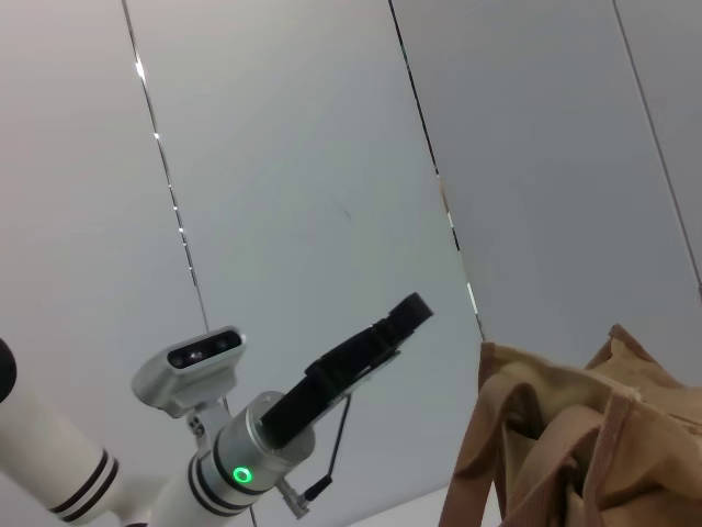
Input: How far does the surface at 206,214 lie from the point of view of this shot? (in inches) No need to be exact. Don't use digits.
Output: Thirty-six inches
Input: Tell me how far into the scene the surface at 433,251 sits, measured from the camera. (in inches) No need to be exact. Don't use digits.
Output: Forty inches
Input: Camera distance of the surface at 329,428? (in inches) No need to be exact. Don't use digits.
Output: Thirty-six inches
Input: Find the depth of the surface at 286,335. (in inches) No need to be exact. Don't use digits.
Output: Thirty-six inches
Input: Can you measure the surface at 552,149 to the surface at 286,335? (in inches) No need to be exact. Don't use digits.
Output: Seventeen inches
